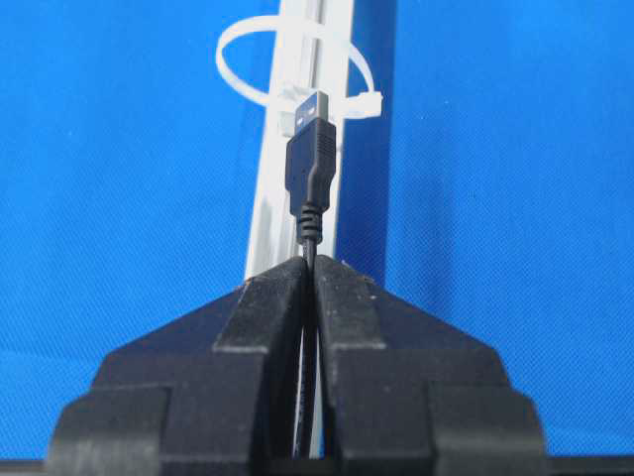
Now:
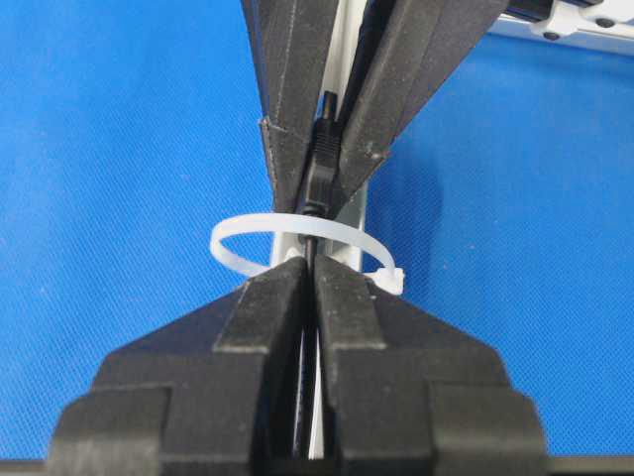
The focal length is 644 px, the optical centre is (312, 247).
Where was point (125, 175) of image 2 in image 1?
[139, 42]
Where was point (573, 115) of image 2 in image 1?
out of view
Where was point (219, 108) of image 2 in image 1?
out of view
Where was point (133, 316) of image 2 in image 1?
[151, 156]
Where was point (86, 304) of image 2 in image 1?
[110, 147]
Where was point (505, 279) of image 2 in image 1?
[475, 128]
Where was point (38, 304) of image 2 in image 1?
[68, 147]
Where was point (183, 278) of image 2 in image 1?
[193, 126]
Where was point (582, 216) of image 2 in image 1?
[544, 78]
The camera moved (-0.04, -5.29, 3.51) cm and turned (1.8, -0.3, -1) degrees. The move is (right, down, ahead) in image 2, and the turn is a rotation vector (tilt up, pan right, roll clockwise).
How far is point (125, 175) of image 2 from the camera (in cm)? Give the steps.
Same point in image 1: (139, 42)
Lens distortion: small
Without the rotation = (139, 42) rotated by (-1.8, 0.3, 1) degrees = (148, 61)
Parallax in y = 61 - 175 = -114 px
Pixels from centre = 61 - 247 = -186 px
Depth = (focal length * move down - pixels from centre * move ahead) / parallax = (644 * (-5.29) - (-186) * 3.51) / (-114) = (-3406.76 - (-652.86)) / (-114) = -2753.9 / (-114) = 24.2 cm
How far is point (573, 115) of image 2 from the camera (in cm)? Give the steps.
Same point in image 1: out of view, so can't triangulate
Estimated depth ~ 27.6 cm
